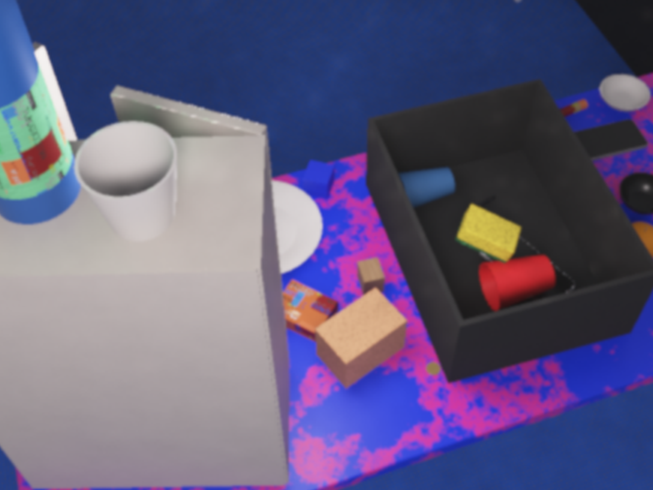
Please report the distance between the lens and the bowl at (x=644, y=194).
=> 1.55 metres
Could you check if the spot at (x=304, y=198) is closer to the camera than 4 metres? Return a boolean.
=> True
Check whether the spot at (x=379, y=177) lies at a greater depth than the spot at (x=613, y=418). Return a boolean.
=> False
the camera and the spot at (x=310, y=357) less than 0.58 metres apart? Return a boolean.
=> False
